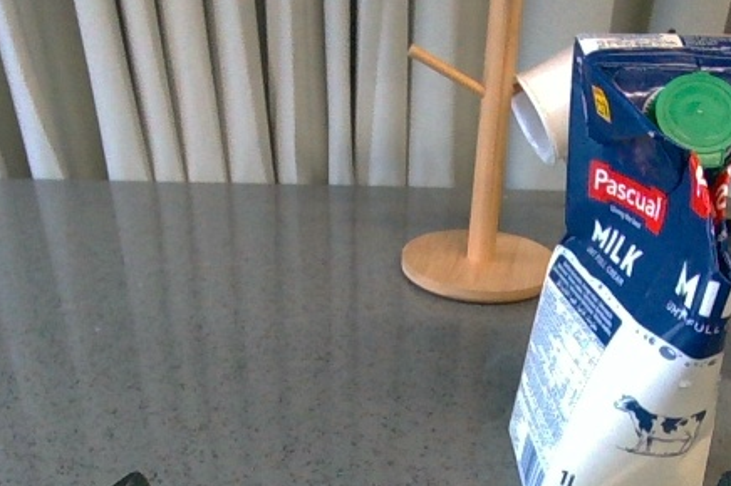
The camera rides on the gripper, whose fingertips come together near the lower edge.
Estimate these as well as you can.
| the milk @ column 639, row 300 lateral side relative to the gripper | Right |
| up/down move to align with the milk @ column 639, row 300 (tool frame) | 4 centimeters down |
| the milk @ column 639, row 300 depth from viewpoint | 24 centimeters |
